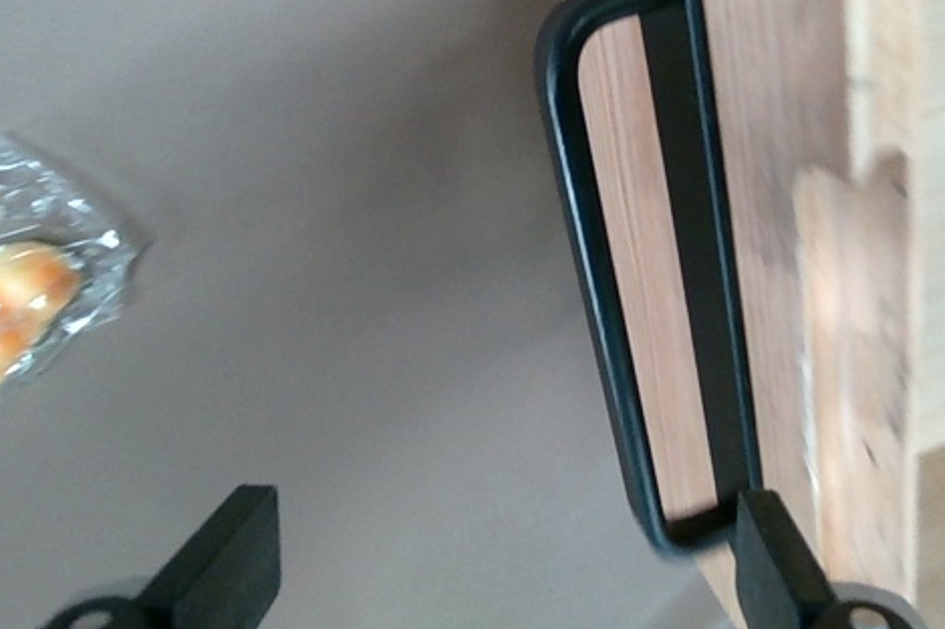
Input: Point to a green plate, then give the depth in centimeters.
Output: I'd need a view that shows the green plate, and this one doesn't.
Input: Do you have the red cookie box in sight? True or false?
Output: false
